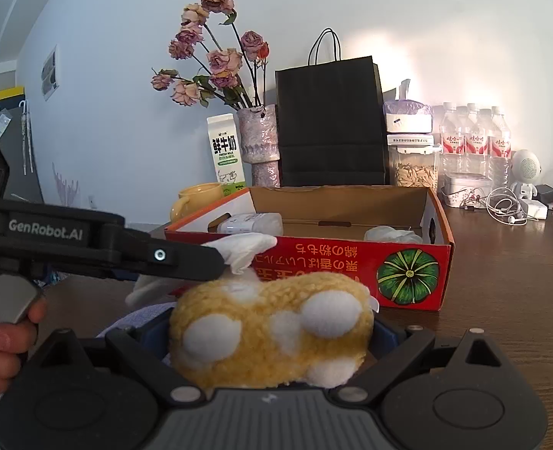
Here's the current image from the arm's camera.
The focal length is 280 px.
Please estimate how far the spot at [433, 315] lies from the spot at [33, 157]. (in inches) about 117.0 inches
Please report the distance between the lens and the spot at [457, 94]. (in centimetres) about 53.2 centimetres
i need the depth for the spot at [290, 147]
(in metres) about 0.679 metres
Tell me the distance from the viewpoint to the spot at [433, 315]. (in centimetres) about 23.1 centimetres
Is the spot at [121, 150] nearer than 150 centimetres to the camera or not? yes
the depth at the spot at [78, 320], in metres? about 0.286 metres
